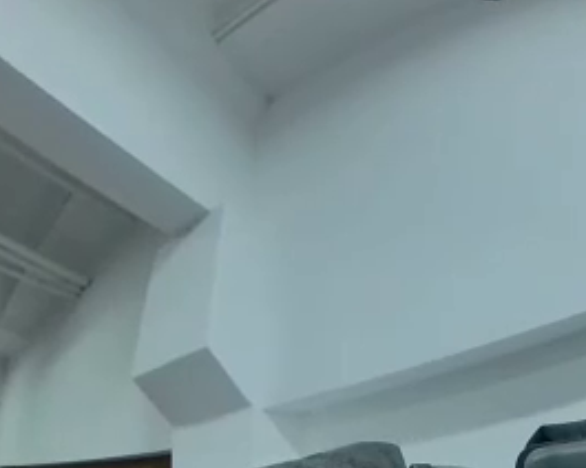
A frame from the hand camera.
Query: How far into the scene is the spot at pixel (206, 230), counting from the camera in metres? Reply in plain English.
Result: Somewhere near 1.20 metres.
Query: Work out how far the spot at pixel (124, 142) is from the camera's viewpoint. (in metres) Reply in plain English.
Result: 1.11 metres.
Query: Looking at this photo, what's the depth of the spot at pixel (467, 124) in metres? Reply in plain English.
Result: The camera is 0.94 metres from the spot at pixel (467, 124).
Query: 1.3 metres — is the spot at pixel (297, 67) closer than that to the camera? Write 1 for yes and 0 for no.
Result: 0
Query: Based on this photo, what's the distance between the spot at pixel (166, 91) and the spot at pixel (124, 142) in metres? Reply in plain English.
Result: Around 0.38 metres, point to point.
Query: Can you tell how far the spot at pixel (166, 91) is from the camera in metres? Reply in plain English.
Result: It's roughly 1.37 metres from the lens.
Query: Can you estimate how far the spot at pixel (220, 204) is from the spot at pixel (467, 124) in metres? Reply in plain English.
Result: About 0.88 metres apart.
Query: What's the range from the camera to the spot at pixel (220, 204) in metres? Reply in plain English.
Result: Approximately 1.26 metres.
